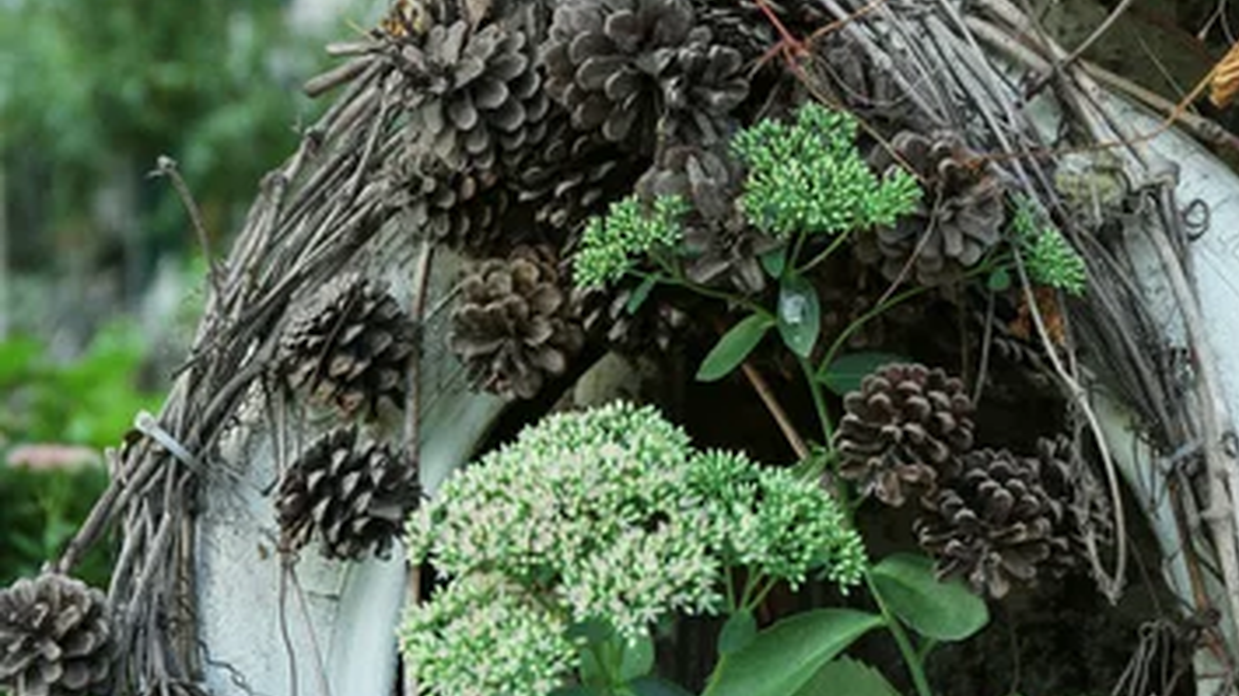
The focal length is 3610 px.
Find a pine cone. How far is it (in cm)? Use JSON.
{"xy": [638, 61], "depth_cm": 131.9}
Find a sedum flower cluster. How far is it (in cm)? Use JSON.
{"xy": [600, 547], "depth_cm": 121.5}
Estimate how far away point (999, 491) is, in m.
1.310
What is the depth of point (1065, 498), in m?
1.364
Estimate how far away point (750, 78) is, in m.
1.350
